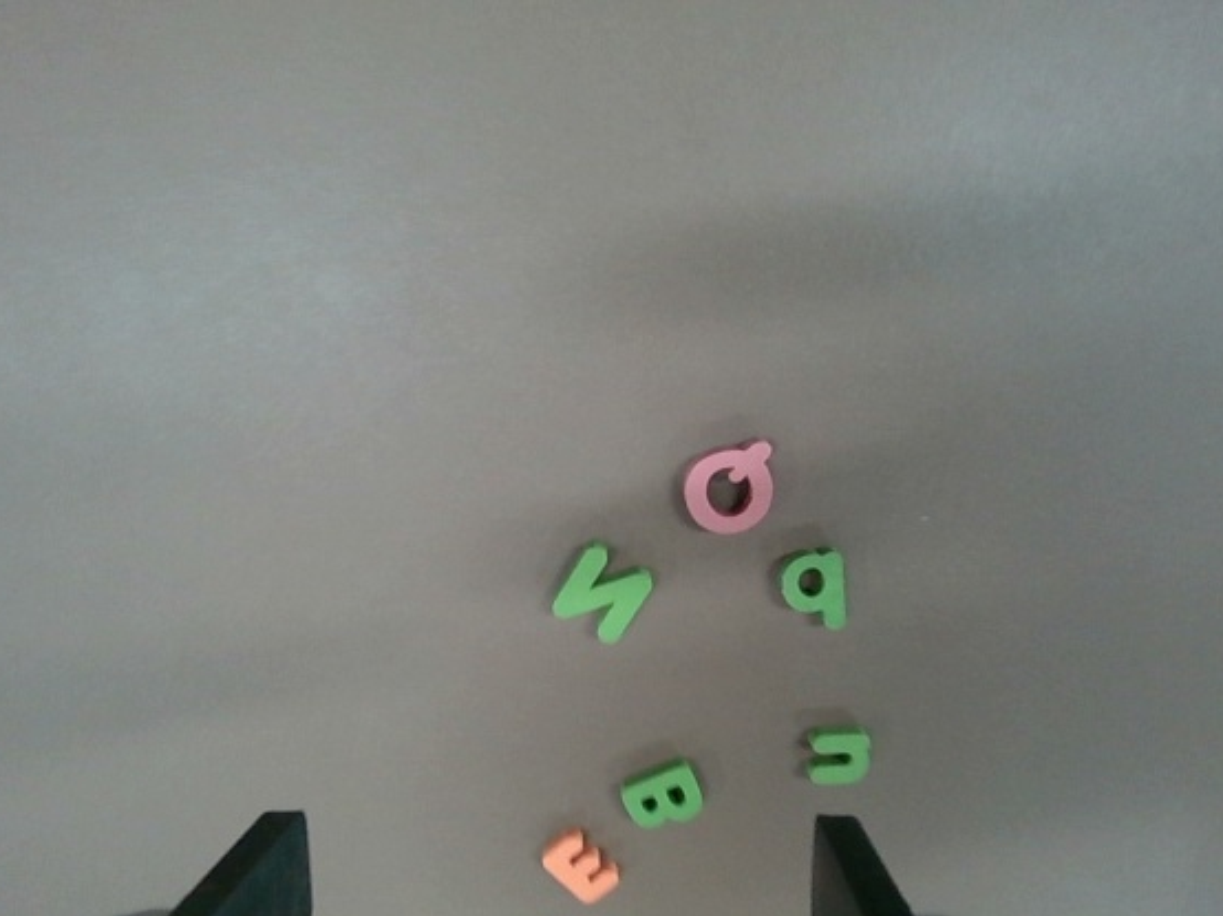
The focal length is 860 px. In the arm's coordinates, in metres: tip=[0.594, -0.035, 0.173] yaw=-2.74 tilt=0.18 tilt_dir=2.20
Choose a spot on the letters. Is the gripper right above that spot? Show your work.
Letters: pixel (605, 592)
Going straight down, the gripper lands at: (569, 585)
Offset right in the picture ≈ 0.014 m
Offset up in the picture ≈ -0.004 m
Picture right, in the arm's axes = (cos(yaw), sin(yaw)) = (cos(-2.74), sin(-2.74)) = (-0.920, -0.391)
Picture up, in the arm's axes = (-sin(yaw), cos(yaw)) = (0.391, -0.920)
Move = offset right × picture right + offset up × picture up = 0.014 × (-0.920, -0.391) + (-0.004) × (0.391, -0.920) = (-0.014, -0.002) m
Goal = tip + move = (0.594, -0.035) + (-0.014, -0.002) = (0.580, -0.037) m
Length of the move = √((-0.014)² + (-0.002)²) = 0.014 m
Lined up (within 0.02 m)? 0.014 < 0.02, so yes
